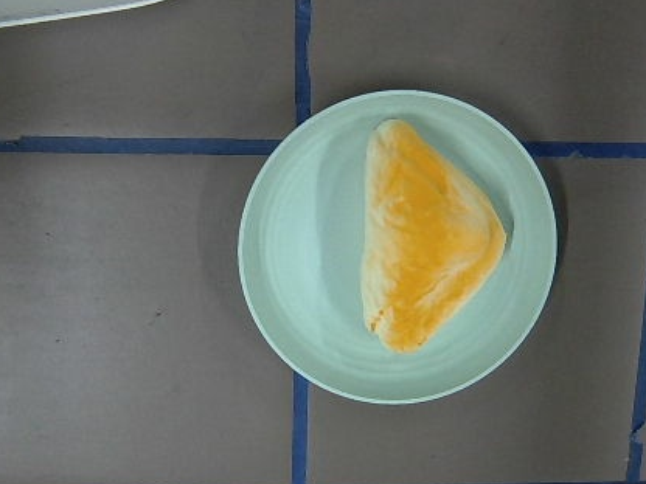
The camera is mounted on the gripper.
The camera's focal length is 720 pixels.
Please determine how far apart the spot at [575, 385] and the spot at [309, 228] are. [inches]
~8.4 inches
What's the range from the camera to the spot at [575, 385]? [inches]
About 19.4 inches from the camera.
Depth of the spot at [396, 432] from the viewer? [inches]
19.5 inches.
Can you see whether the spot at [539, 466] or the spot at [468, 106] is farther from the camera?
The spot at [539, 466] sits farther back.
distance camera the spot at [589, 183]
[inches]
Close to 18.4 inches.
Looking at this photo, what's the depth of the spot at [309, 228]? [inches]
Looks like 18.1 inches.
